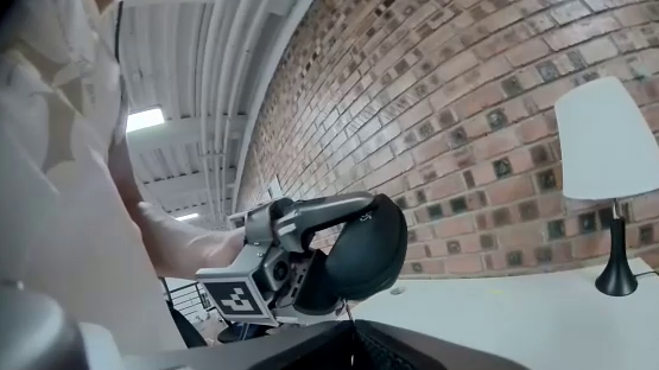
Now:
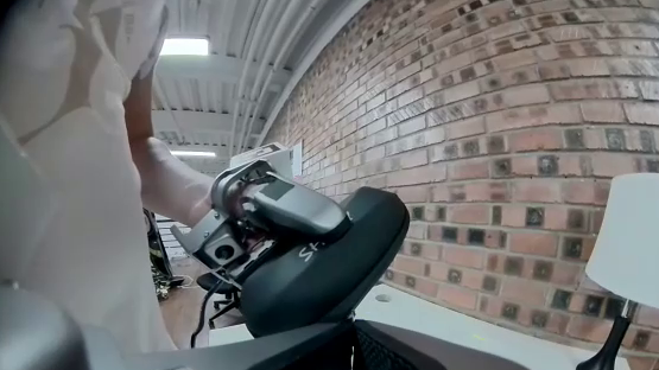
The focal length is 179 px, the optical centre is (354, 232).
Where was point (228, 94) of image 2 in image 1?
[193, 153]
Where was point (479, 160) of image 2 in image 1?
[436, 138]
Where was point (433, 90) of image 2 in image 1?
[377, 91]
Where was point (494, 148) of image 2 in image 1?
[446, 123]
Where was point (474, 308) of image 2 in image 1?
[482, 269]
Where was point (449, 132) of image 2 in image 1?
[403, 123]
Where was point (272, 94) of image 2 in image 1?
[234, 141]
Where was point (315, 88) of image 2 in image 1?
[272, 124]
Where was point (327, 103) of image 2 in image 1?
[288, 134]
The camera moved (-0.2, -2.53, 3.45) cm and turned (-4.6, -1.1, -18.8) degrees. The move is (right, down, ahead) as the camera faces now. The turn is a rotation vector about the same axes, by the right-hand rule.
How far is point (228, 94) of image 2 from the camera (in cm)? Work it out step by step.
In image 1: (193, 153)
Lens distortion: too large to triangulate
Depth by eye ~ 218.1 cm
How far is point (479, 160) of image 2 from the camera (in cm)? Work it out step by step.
In image 1: (436, 138)
Lens distortion: too large to triangulate
Depth by eye ~ 40.4 cm
